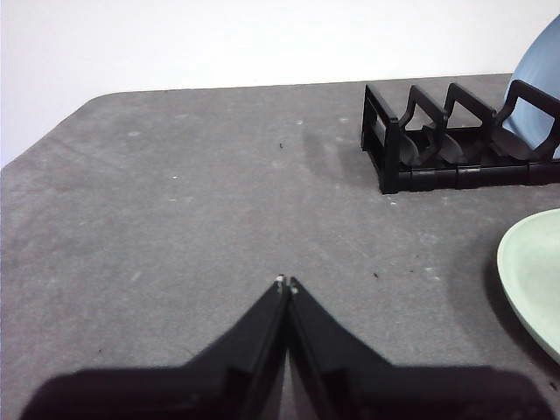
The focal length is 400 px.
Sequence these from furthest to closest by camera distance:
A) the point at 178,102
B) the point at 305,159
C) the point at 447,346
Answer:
1. the point at 178,102
2. the point at 305,159
3. the point at 447,346

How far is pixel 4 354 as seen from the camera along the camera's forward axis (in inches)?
10.10

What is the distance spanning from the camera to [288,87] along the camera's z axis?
738 millimetres

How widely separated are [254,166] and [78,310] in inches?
9.70

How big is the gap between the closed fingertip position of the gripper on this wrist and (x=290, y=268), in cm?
18.4

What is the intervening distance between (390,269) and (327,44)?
1.764 feet

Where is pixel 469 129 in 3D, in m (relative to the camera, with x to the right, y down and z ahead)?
(0.223, -0.098, 0.487)

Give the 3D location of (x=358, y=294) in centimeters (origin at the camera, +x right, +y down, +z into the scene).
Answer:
(5.2, 6.1, 28.9)

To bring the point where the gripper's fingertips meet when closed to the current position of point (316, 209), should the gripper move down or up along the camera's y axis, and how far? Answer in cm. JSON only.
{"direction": "up", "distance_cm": 2.8}

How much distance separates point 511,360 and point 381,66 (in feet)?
2.038

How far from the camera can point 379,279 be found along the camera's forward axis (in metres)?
0.301

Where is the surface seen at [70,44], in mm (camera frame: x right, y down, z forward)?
(-382, -295, 706)

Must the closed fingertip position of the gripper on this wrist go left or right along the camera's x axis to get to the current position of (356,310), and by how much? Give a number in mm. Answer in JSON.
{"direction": "right", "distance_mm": 49}

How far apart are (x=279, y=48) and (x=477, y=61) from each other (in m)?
0.367

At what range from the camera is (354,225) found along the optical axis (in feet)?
1.186

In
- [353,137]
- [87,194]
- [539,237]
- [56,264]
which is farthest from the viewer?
[353,137]

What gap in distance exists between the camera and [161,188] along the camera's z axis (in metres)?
0.431

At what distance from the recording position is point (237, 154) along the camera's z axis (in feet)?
1.637

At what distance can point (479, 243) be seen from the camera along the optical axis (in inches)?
13.11

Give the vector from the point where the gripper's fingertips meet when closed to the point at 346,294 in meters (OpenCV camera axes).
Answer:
(0.044, 0.034, 0.157)

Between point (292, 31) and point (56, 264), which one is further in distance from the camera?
point (292, 31)

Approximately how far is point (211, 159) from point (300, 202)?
0.497 ft

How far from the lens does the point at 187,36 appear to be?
707mm

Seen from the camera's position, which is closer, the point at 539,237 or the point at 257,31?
the point at 539,237

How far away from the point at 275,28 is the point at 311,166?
36.6cm

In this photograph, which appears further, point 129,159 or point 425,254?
point 129,159

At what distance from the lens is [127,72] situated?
0.734 metres
